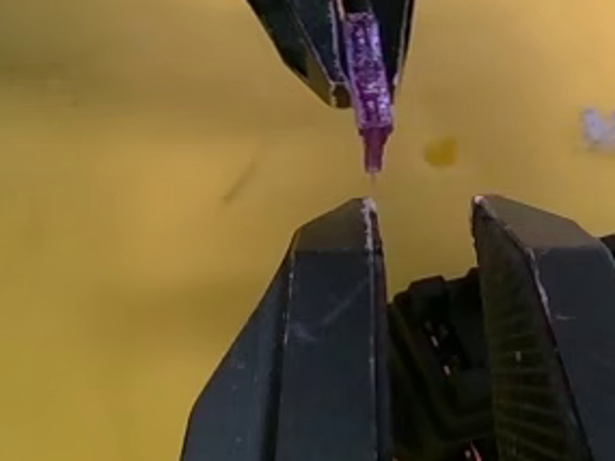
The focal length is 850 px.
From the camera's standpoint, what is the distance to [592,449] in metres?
0.063

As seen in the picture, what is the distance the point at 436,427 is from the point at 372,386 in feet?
0.415

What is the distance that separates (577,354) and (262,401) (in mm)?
25

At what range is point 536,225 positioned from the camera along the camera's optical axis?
89mm

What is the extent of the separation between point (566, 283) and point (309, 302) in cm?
2.3

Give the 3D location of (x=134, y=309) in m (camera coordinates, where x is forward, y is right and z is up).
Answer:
(0.219, -0.043, -0.019)

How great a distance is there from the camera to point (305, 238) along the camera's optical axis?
8.5 cm

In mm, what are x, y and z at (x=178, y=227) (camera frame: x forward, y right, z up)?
(237, -35, 1)

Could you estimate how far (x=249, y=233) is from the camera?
237 mm

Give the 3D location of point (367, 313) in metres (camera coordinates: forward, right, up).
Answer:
(0.073, 0.005, -0.007)

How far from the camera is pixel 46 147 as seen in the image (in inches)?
10.00

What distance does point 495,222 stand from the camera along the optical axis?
9.4cm

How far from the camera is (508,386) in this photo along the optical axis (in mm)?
85

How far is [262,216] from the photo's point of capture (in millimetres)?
241

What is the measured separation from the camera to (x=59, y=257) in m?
0.228
